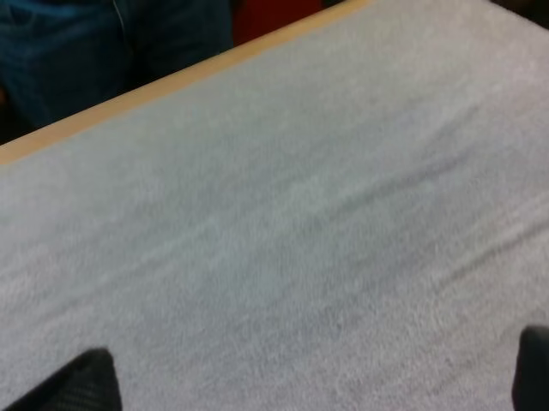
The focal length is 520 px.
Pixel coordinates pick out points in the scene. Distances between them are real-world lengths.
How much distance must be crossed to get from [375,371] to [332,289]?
0.272ft

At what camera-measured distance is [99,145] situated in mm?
621

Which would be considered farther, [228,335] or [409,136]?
[409,136]

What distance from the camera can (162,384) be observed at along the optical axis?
1.439 feet

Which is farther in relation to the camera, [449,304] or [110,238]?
[110,238]

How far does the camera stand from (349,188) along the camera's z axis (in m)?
0.56

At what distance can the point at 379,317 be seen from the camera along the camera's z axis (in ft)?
1.51

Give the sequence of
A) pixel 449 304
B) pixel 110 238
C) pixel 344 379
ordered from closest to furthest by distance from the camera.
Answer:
pixel 344 379, pixel 449 304, pixel 110 238

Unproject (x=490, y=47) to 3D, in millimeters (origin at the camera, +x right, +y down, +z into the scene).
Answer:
(265, -216, 680)

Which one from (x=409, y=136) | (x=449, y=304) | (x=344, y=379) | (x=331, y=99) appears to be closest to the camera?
(x=344, y=379)

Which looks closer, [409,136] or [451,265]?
[451,265]

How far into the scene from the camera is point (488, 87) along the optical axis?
0.63 metres

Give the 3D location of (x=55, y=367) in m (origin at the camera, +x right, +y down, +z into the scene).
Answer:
(-0.198, 0.132, 0.454)

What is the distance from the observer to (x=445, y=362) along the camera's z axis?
433 millimetres

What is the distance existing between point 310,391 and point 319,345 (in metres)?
0.04

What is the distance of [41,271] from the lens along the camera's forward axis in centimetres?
51.6

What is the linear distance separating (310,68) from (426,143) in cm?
19.8

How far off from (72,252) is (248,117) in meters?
0.26

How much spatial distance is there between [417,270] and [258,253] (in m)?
0.15

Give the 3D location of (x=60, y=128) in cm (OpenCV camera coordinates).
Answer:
(-27.3, -10.5, 64.2)

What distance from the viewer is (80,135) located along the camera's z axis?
0.63 meters

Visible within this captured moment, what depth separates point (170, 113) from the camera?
65.2cm

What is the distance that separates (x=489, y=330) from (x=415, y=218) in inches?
5.12
